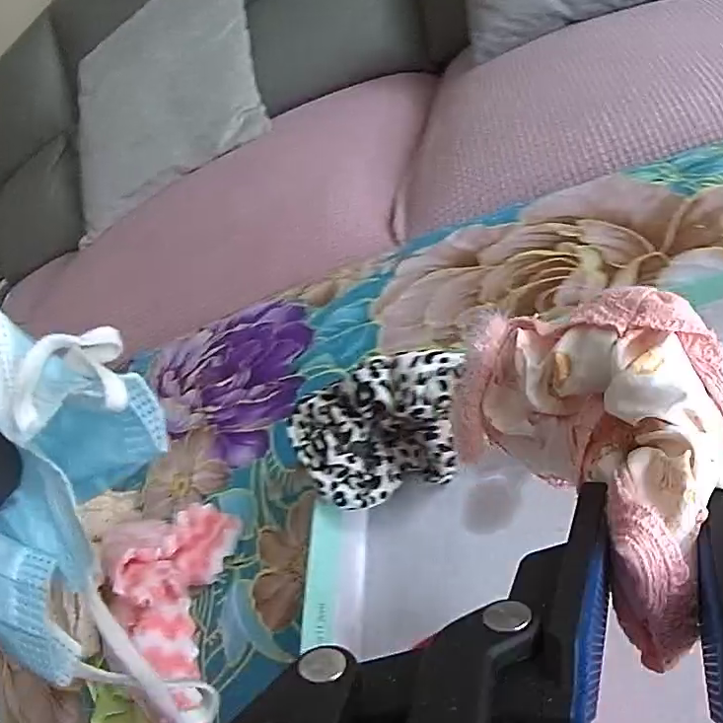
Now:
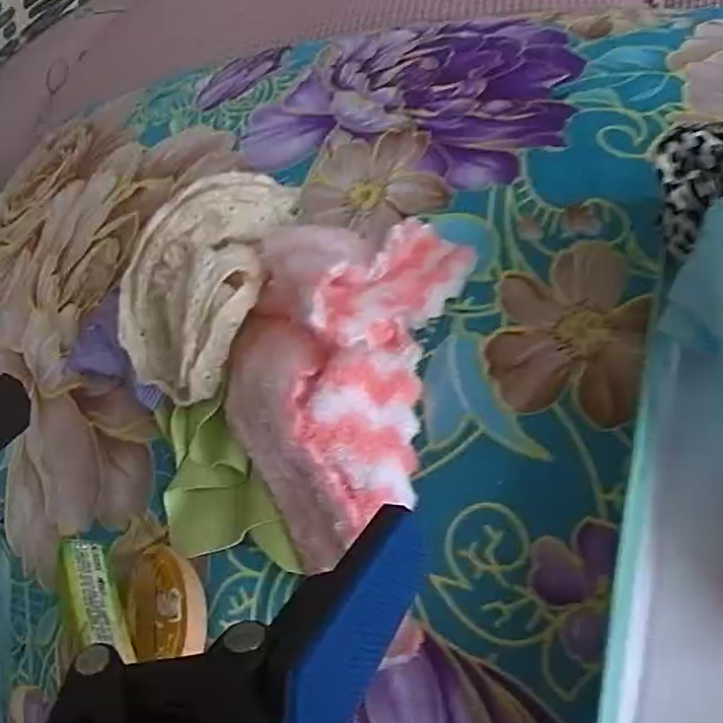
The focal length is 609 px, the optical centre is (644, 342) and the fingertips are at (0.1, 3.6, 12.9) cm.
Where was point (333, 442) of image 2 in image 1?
[148, 668]
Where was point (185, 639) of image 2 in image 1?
out of view
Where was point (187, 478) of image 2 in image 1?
[101, 710]
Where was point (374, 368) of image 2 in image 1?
[162, 615]
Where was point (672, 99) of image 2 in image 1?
[369, 347]
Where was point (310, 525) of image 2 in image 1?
out of view
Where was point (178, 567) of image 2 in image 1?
out of view
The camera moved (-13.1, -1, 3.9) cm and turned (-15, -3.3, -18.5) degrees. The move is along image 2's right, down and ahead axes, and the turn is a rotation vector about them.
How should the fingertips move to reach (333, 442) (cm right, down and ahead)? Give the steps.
Match in image 1: (148, 668)
Lens distortion: too large to triangulate
Depth by eye ≈ 14.9 cm
Right of the camera ≈ -8.5 cm
Down from the camera ≈ 2.7 cm
Offset = (right, down, depth) - fingertips = (-8.5, 2.7, 14.9) - (0.1, 3.6, 12.9) = (-8.6, -0.9, 2.0) cm
If I closed now, would that point be between the fingertips? no
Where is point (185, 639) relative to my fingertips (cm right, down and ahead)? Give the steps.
Match in image 1: out of view, so can't triangulate
Depth by eye ≈ 13.9 cm
Right of the camera ≈ -15.1 cm
Down from the camera ≈ 9.8 cm
Offset = (right, down, depth) - fingertips = (-15.1, 9.8, 13.9) - (0.1, 3.6, 12.9) = (-15.2, 6.2, 1.0) cm
If I closed now, would that point be between the fingertips? no
